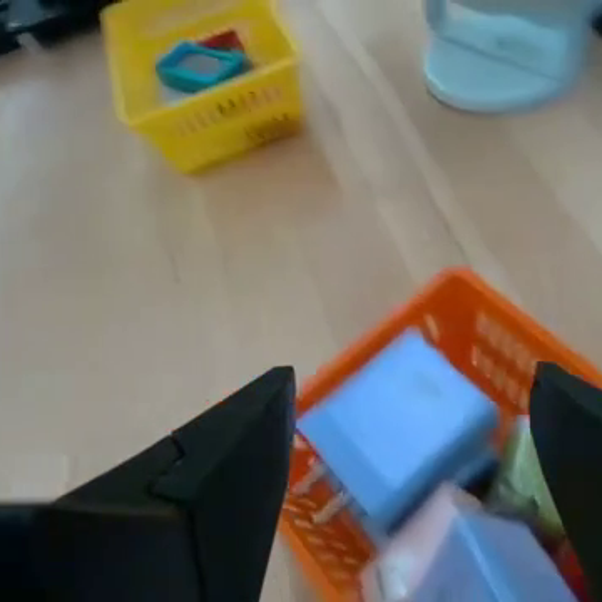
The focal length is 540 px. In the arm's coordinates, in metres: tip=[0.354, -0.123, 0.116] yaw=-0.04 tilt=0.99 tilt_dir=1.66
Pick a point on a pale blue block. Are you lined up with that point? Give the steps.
Pale blue block: pixel (397, 420)
Where the gripper would land if lowered straight down: (446, 494)
Error right in the picture ≈ -0.014 m
Error up in the picture ≈ 0.023 m
Picture right, in the arm's axes = (cos(yaw), sin(yaw)) = (cos(-0.04), sin(-0.04)) = (0.999, -0.040)
Picture up, in the arm's axes = (-sin(yaw), cos(yaw)) = (0.040, 0.999)
Move = error right × picture right + error up × picture up = -0.014 × (0.999, -0.040) + 0.023 × (0.040, 0.999) = (-0.013, 0.024) m
Target = tip + move = (0.354, -0.123) + (-0.013, 0.024) = (0.341, -0.099) m
Distance to move = √((-0.013)² + 0.024²) = 0.027 m
Lined up (within 0.02 m)? 0.027 ≥ 0.02, so no
